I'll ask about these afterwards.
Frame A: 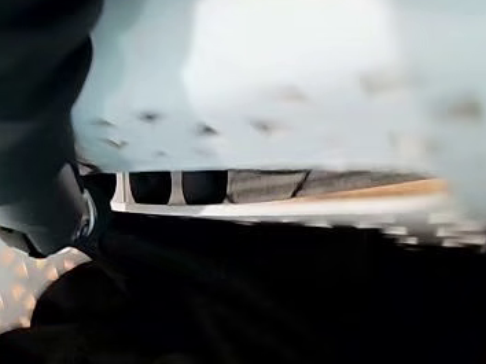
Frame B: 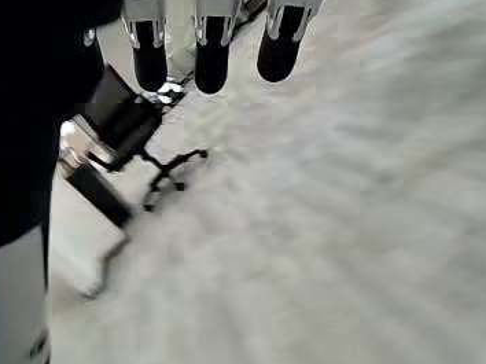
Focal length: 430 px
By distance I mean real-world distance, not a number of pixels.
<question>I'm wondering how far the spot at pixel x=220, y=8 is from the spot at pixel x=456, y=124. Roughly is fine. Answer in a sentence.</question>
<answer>Measured point to point, the spot at pixel x=456, y=124 and the spot at pixel x=220, y=8 are 1.25 metres apart.</answer>
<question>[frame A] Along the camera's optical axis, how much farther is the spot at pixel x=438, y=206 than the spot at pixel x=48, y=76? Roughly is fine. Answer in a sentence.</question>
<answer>Subtracting the depth of the spot at pixel x=48, y=76 from that of the spot at pixel x=438, y=206 gives 0.04 metres.</answer>
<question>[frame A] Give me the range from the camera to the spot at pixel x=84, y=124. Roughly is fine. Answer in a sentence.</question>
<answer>The spot at pixel x=84, y=124 appears at a camera distance of 0.09 metres.</answer>
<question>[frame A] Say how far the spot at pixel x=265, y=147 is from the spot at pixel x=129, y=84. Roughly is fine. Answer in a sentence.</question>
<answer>Between the spot at pixel x=265, y=147 and the spot at pixel x=129, y=84, the distance is 0.03 metres.</answer>
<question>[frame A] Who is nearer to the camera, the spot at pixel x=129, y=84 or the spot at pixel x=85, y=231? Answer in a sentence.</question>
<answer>Checking the spot at pixel x=129, y=84 against the spot at pixel x=85, y=231, the one with less depth is the spot at pixel x=129, y=84.</answer>
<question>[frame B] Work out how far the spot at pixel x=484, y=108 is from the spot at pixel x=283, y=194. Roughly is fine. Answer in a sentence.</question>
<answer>Measured in 3D, the distance from the spot at pixel x=484, y=108 to the spot at pixel x=283, y=194 is 0.59 metres.</answer>
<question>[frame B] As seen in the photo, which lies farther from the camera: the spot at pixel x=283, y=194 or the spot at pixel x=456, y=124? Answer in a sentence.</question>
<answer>Looking at the spot at pixel x=283, y=194 and the spot at pixel x=456, y=124, the one further back is the spot at pixel x=283, y=194.</answer>
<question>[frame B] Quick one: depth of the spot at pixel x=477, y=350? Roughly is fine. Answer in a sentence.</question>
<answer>The spot at pixel x=477, y=350 has a depth from the camera of 0.79 metres.</answer>
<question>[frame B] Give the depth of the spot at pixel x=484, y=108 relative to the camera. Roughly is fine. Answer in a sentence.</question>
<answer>The spot at pixel x=484, y=108 lies at roughly 1.27 metres from the camera.</answer>
